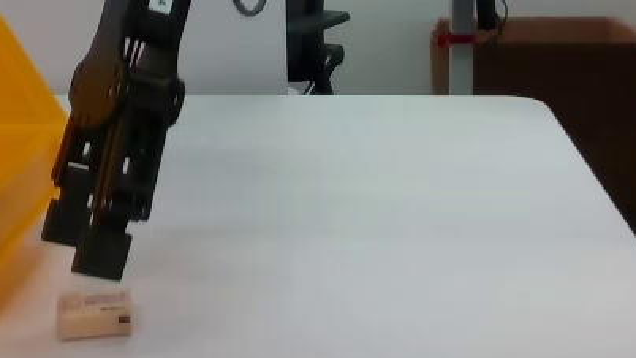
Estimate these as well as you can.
**open gripper how much for the tan eraser? Use metres.**
0.019 metres.

**The tan eraser is how far from the camera?
A: 0.413 metres
B: 1.829 metres
C: 0.869 metres**
A

